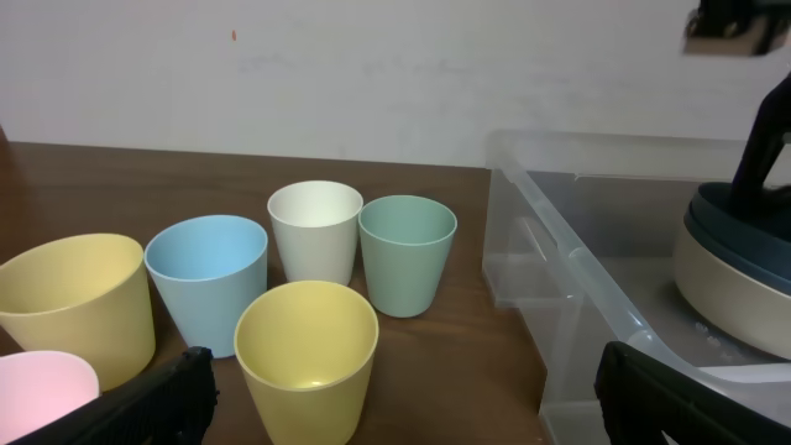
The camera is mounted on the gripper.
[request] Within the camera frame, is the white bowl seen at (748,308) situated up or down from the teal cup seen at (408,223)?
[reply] down
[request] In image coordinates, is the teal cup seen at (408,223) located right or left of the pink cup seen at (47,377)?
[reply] right
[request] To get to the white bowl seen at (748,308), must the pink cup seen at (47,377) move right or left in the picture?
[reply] right
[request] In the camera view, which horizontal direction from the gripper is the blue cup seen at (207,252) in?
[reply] left
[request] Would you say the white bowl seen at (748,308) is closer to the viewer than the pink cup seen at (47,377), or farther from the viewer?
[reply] farther
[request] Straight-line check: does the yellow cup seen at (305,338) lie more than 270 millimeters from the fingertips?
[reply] no
